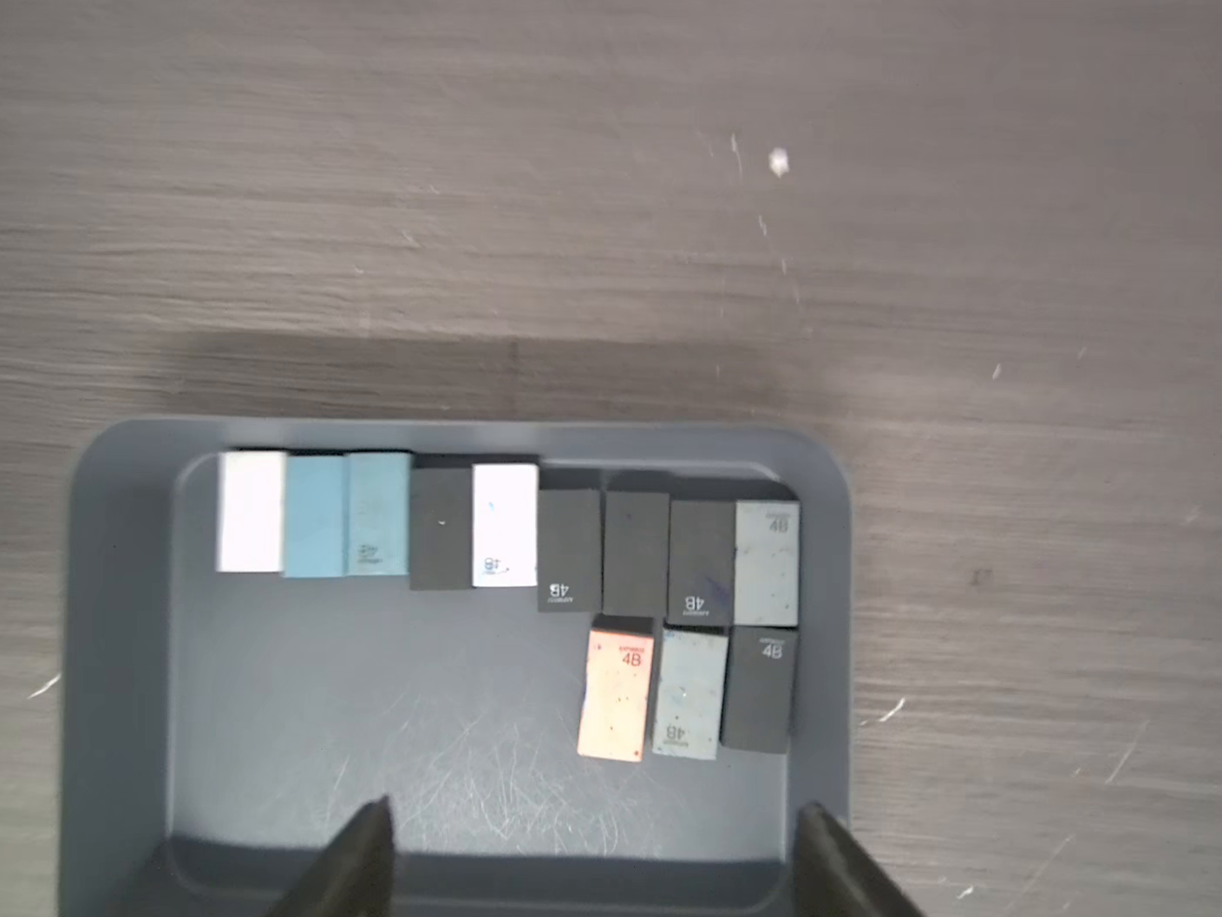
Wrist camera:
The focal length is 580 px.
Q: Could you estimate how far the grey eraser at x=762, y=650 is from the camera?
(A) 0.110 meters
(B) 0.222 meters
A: B
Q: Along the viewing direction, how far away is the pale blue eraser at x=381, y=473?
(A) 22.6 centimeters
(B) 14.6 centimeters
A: A
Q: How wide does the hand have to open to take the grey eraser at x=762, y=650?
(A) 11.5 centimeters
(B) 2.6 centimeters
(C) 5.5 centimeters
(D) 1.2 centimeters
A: B
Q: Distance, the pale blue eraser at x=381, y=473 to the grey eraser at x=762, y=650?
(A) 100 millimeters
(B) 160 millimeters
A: B
